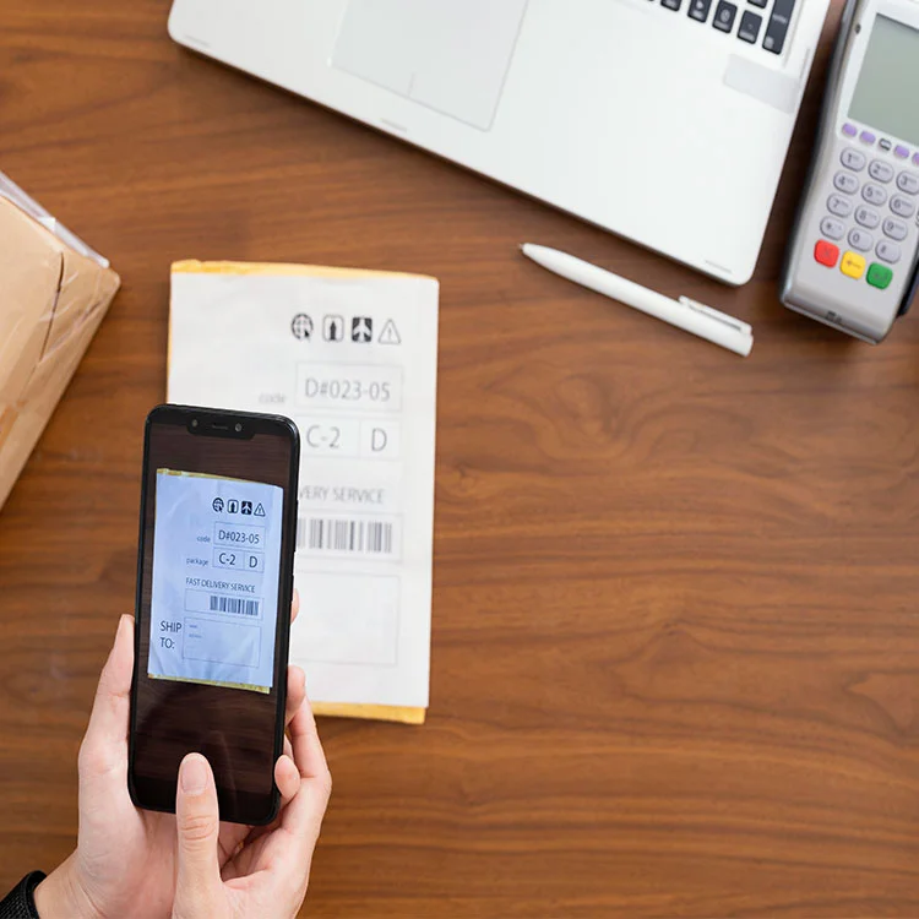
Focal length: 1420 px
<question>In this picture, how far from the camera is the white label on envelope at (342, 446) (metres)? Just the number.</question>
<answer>0.717</answer>
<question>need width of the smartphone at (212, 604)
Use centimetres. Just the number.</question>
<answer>6.6</answer>
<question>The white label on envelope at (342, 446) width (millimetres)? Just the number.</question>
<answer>135</answer>
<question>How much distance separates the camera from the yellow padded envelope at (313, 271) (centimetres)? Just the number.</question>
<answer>72.4</answer>
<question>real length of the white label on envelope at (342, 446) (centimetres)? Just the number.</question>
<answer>22.4</answer>
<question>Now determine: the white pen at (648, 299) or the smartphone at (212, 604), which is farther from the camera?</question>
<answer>white pen</answer>
